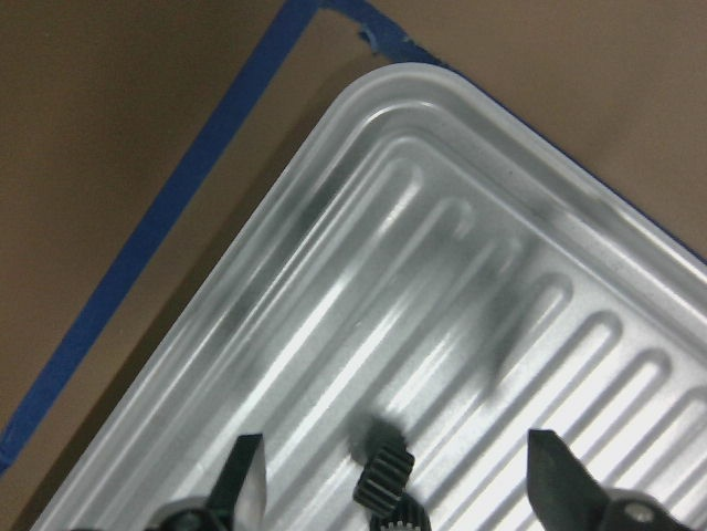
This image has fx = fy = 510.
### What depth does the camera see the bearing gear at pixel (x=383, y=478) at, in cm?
~16.3 centimetres

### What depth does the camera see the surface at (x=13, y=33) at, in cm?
~16.7 centimetres

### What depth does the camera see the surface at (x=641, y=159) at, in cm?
~15.8 centimetres

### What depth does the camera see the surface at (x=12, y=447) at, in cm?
~18.6 centimetres

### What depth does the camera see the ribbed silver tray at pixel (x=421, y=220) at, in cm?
~16.3 centimetres

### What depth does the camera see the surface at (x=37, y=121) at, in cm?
~17.0 centimetres

